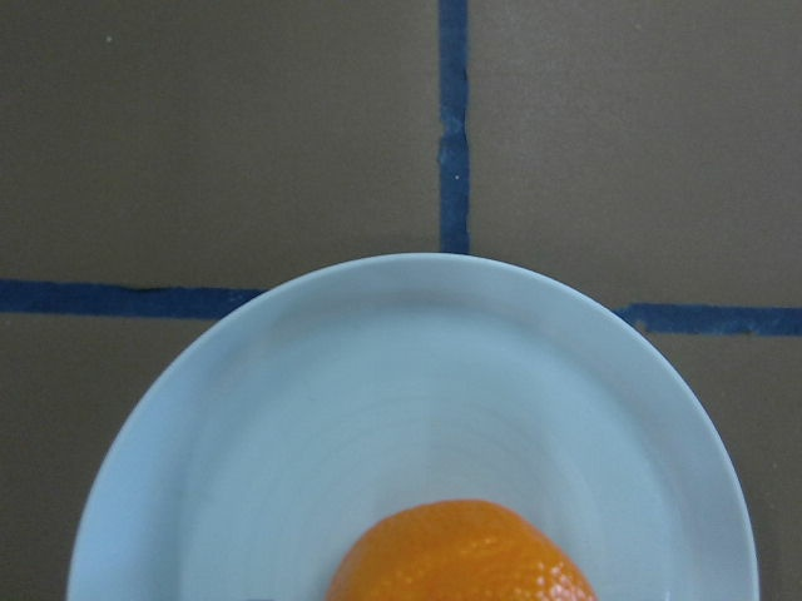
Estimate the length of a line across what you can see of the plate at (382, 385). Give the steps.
Physical size ≈ 17.1 cm
Edge pixels: (124, 427), (713, 427)
Size in the image = 713 - 124 = 589 px
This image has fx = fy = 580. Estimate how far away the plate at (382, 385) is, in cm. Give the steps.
Distance = focal length × physical size / size in the image = 580 × 17.1 / 589 = 16.8 cm
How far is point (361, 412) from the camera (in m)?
0.177
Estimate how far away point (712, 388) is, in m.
0.191
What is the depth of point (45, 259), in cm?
17.8
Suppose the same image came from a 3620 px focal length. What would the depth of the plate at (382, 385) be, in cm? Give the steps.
Distance = focal length × physical size / size in the image = 3620 × 17.1 / 589 = 105.1 cm
